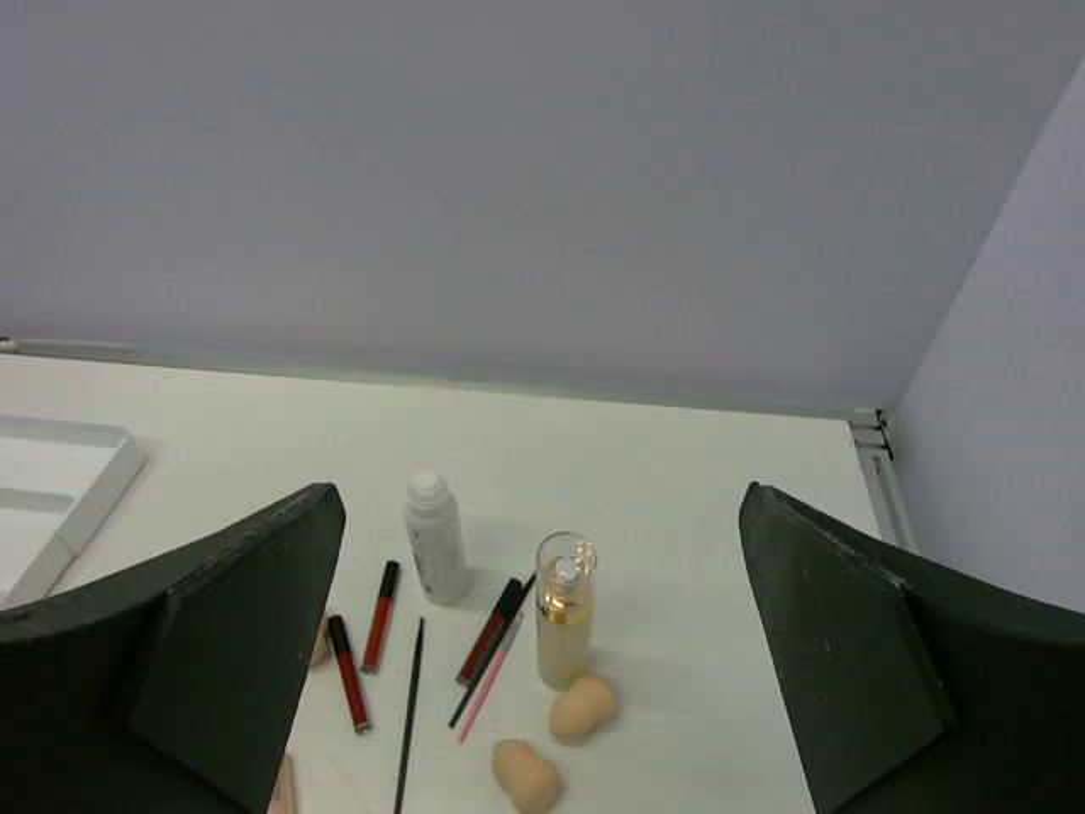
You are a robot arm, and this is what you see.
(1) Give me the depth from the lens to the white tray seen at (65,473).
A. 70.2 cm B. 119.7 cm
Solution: A
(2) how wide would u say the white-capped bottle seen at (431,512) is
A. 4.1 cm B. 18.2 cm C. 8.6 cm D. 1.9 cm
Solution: A
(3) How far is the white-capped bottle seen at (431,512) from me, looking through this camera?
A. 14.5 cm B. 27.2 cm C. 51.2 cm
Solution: C
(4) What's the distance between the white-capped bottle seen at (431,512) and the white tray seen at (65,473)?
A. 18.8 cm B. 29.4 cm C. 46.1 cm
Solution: C
